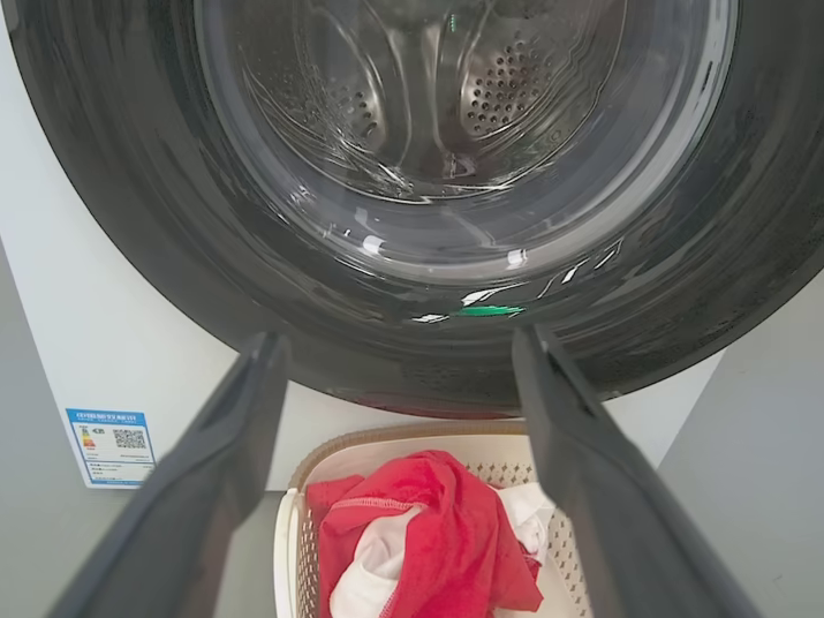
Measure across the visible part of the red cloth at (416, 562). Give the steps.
Physical size ~ 15.6 cm
Opposite edges: (319, 564), (527, 560)
Apparent size = sqrt((527 - 319)**2 + (564 - 560)**2) = 208 px
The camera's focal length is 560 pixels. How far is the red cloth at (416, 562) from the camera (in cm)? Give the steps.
Distance from the camera = focal length * physical size / apparent size = 560 * 15.6 / 208 = 42.0 cm
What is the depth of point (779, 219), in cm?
32.3
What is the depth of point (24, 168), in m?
0.35
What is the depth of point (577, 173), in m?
0.39
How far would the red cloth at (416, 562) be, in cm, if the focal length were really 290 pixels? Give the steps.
Distance from the camera = focal length * physical size / apparent size = 290 * 15.6 / 208 = 21.8 cm
